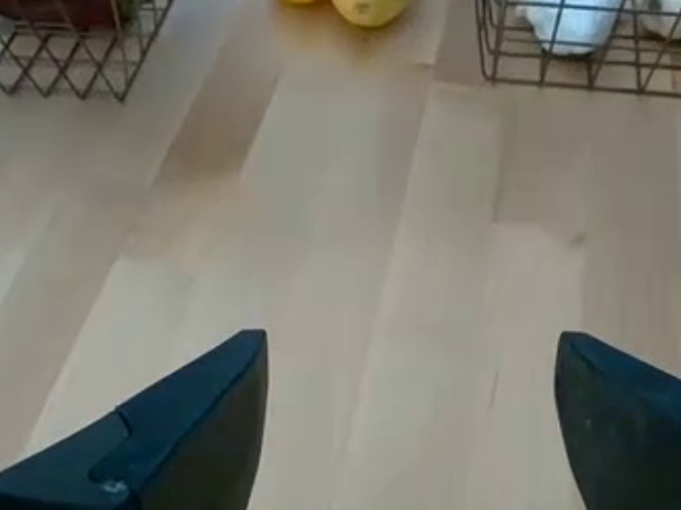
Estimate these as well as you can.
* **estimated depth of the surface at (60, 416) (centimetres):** 30.0
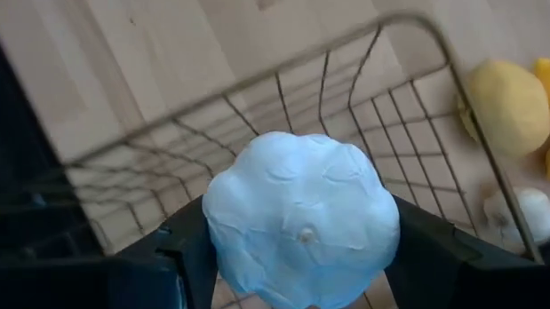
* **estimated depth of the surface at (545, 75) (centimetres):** 22.7
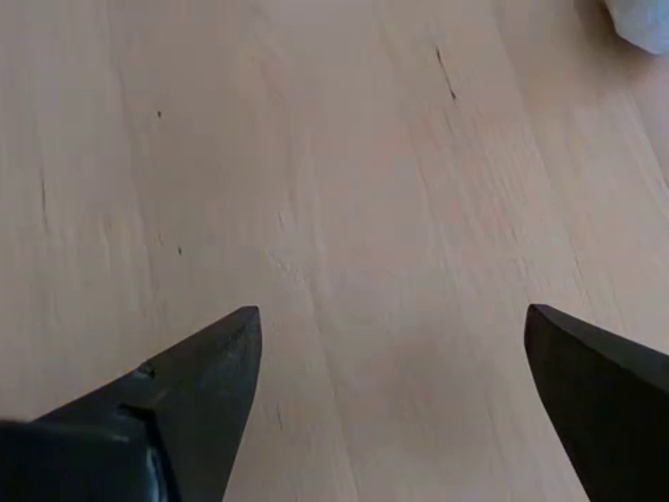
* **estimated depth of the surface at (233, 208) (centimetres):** 14.7
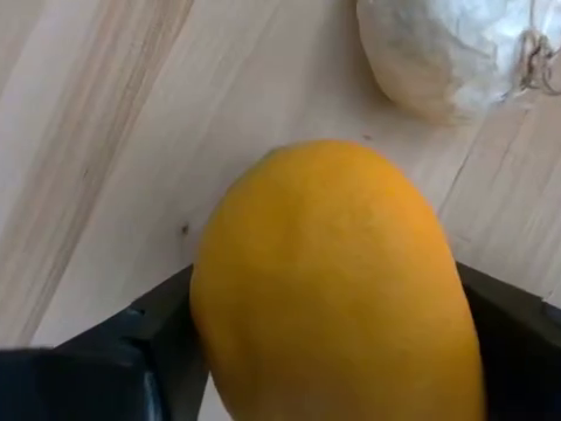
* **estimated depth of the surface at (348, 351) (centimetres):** 6.0
